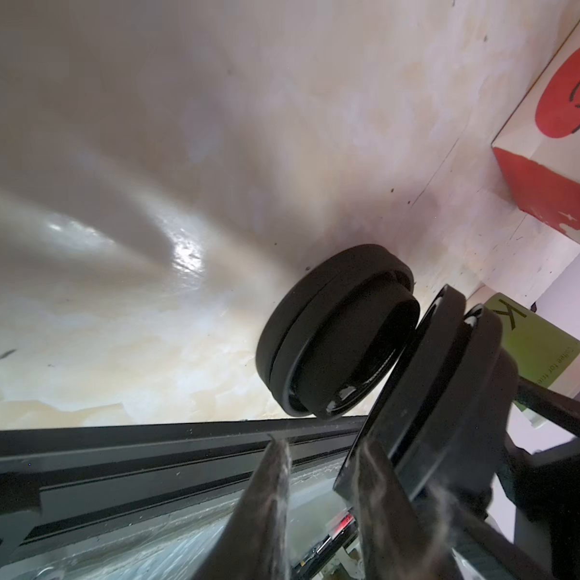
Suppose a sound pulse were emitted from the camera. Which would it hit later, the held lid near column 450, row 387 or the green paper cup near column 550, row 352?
The green paper cup.
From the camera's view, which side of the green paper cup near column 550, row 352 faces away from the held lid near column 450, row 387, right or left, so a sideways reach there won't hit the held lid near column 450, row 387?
Right.
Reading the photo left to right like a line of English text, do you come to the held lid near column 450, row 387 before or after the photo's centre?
After.
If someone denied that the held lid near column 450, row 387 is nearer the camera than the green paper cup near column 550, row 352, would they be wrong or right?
Wrong.
